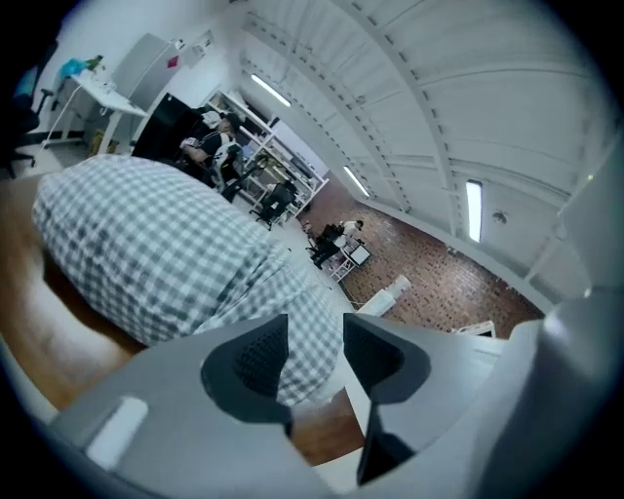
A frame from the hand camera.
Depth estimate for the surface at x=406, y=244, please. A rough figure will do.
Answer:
The depth is 327 cm.
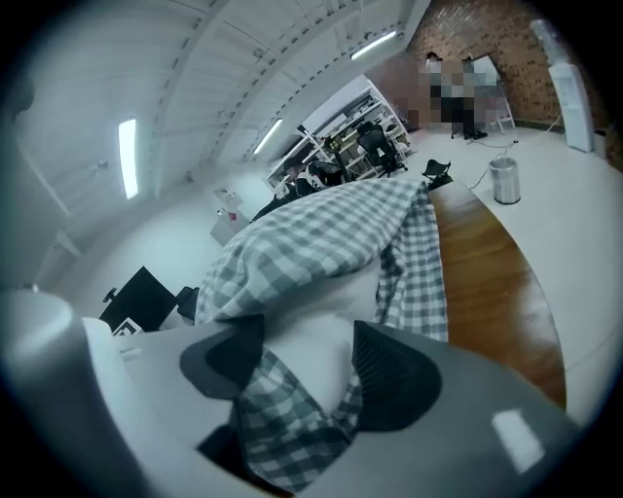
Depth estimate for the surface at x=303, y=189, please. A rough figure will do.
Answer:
The depth is 140 cm.
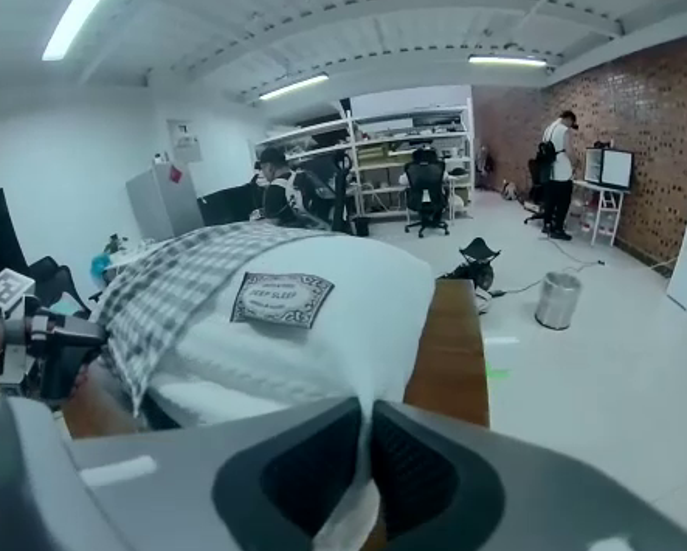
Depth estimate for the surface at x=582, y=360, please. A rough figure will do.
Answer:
The depth is 82 cm.
